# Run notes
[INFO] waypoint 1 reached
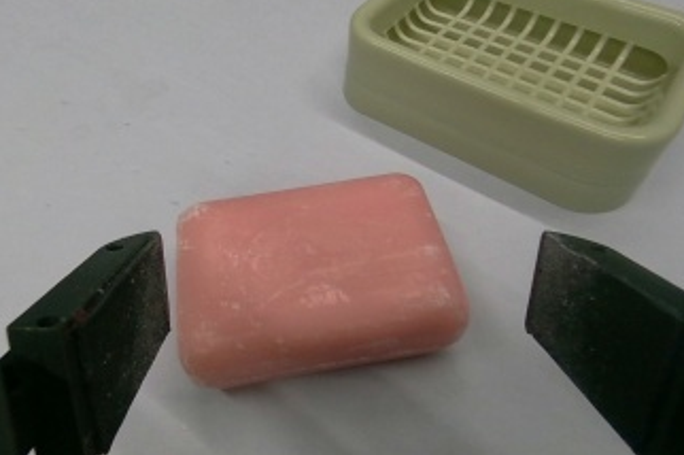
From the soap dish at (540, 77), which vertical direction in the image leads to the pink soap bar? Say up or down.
down
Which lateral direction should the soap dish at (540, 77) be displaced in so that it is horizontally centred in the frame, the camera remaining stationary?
left
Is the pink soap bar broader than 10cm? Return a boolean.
false
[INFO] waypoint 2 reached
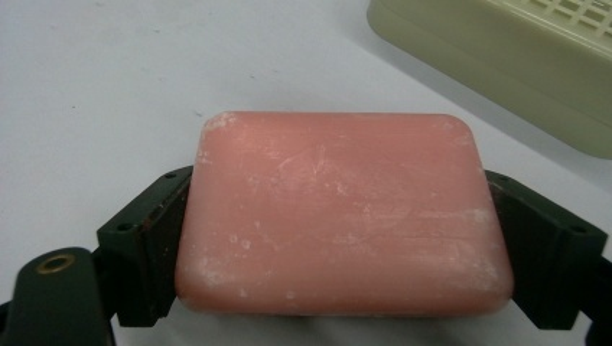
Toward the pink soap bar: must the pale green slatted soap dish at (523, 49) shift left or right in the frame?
left
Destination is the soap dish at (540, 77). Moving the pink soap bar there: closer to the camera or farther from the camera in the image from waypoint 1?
farther
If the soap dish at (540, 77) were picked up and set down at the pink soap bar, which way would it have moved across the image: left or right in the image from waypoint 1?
left
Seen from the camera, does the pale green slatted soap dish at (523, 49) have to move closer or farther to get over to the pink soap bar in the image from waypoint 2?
closer
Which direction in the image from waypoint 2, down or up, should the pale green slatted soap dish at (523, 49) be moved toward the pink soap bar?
down
